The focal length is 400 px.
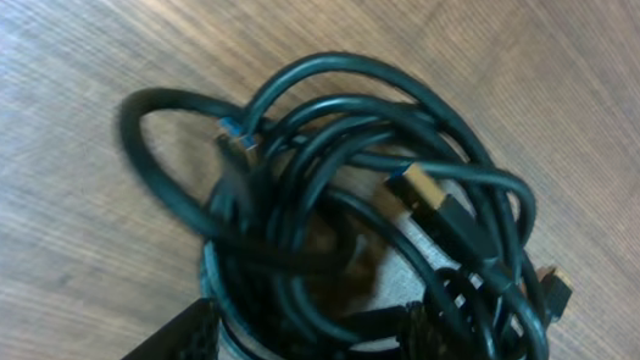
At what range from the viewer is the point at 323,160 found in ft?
0.387

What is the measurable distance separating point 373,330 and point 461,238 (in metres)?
0.053

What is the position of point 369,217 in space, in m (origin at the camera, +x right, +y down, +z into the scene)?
(0.017, 0.013, 0.136)

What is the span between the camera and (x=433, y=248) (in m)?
0.178

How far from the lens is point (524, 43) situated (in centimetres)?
17.1

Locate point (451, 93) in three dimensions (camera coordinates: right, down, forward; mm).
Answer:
(54, -36, 163)

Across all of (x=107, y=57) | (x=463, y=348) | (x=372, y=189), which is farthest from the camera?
(x=372, y=189)

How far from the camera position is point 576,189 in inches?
8.22

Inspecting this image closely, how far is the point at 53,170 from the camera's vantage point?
0.379 feet

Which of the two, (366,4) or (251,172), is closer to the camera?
(251,172)

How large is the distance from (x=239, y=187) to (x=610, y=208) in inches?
8.64

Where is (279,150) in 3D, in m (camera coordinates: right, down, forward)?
(-0.013, -0.009, 0.124)

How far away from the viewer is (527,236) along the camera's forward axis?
0.139 metres

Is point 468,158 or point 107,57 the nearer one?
point 107,57

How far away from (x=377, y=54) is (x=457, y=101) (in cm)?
4.3

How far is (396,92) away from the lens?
15.1cm

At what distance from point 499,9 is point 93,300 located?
18.8 cm

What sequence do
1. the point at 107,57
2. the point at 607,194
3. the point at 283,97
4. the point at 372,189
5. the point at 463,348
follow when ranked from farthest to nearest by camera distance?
the point at 607,194 → the point at 372,189 → the point at 283,97 → the point at 107,57 → the point at 463,348

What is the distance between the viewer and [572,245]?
0.219 meters

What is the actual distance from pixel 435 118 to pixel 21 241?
0.134 metres

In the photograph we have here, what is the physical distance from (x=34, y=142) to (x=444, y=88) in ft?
0.471

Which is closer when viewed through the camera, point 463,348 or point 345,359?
point 463,348

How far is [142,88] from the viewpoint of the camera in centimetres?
11.9
